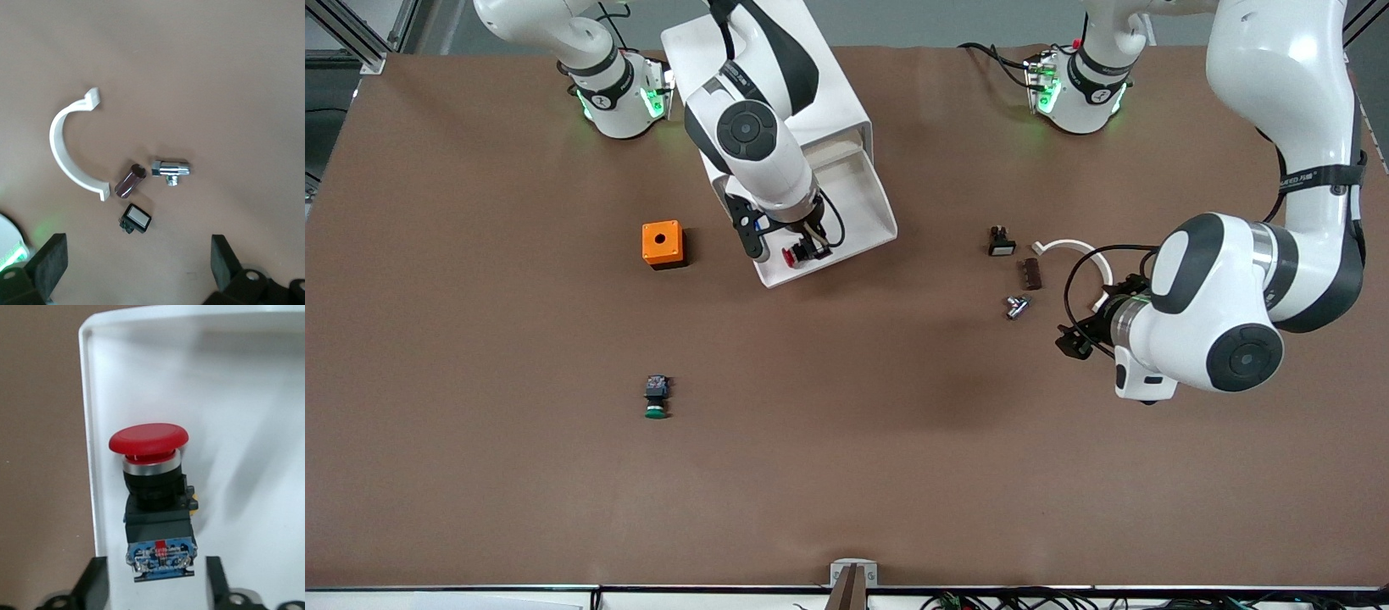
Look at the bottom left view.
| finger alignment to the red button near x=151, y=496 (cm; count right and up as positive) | [-0.3, 3.6] |
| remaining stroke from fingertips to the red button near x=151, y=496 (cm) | 1.5 |
